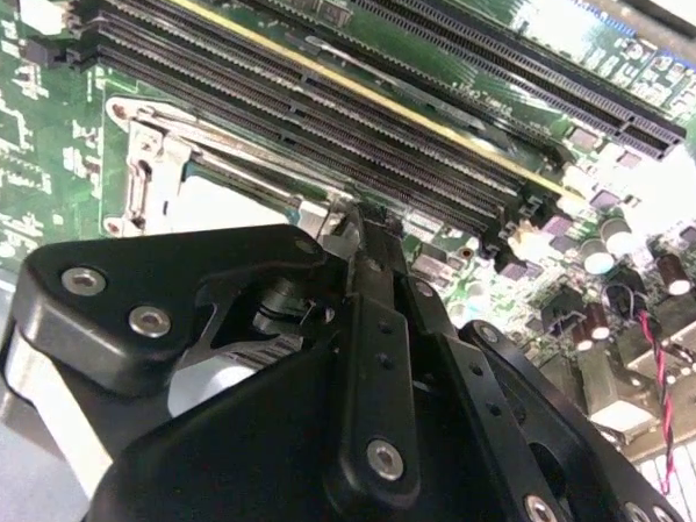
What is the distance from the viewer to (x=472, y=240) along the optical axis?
158 millimetres

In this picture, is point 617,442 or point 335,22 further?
point 617,442

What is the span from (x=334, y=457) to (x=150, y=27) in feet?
0.413

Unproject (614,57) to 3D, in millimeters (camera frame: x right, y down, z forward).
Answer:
(66, -50, 114)

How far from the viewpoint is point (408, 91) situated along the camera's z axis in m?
0.126

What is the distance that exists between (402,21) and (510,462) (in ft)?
0.313

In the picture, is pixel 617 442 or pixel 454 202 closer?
pixel 454 202

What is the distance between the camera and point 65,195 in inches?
7.11

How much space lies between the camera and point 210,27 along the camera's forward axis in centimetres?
12.4

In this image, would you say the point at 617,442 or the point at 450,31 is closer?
the point at 450,31

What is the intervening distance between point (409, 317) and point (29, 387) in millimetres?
77

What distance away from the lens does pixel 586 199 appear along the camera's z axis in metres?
0.116

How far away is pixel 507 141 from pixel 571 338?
0.091m

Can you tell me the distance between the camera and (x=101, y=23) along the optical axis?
127 mm

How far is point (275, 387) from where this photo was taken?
74 millimetres

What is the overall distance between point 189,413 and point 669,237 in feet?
0.487

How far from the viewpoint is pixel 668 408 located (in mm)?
137

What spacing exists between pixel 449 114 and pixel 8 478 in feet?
0.678

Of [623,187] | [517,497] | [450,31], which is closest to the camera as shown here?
[517,497]

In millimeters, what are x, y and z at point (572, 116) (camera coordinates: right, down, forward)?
(61, -39, 125)

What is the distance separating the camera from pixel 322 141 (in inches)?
5.61

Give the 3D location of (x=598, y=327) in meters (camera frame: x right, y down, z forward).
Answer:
(0.086, 0.023, 0.158)

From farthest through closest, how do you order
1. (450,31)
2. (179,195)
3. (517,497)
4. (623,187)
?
(179,195), (623,187), (450,31), (517,497)
